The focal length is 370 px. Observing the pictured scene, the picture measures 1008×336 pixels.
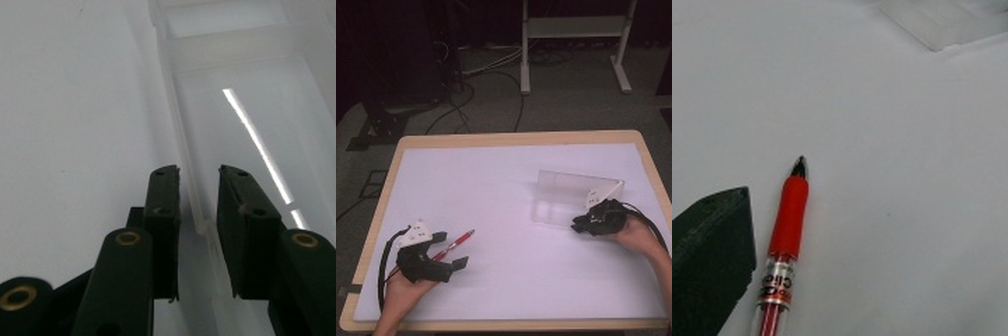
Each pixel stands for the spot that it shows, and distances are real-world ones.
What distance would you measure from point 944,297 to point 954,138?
99 millimetres

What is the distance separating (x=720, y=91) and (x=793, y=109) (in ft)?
0.14

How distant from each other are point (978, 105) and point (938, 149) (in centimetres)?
5.5

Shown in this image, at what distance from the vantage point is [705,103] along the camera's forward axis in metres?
0.21

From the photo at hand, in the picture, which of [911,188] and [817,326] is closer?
[817,326]

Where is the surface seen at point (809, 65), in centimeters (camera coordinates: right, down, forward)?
(-1.9, -6.6, 24.6)

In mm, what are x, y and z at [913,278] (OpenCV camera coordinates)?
(31, 47, 152)

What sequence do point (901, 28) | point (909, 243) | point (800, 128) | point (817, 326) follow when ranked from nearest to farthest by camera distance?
point (817, 326)
point (909, 243)
point (800, 128)
point (901, 28)

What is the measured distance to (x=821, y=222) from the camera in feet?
0.55

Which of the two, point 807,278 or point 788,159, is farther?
point 788,159

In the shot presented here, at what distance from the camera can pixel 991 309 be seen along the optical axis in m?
0.14

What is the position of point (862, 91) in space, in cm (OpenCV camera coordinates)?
(1.4, -4.8, 23.3)

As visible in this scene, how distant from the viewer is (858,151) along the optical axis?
0.652ft

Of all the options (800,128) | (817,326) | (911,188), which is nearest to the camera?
(817,326)

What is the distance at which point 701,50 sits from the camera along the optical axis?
9.75 inches

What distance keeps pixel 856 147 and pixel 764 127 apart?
5.1 cm

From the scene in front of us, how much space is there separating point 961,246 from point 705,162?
0.418ft

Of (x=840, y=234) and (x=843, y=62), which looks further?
(x=843, y=62)

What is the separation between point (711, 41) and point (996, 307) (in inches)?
9.09

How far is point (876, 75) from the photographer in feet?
0.81

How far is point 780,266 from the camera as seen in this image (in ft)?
0.46

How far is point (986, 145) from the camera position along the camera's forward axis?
0.21 metres

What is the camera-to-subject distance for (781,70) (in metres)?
0.24
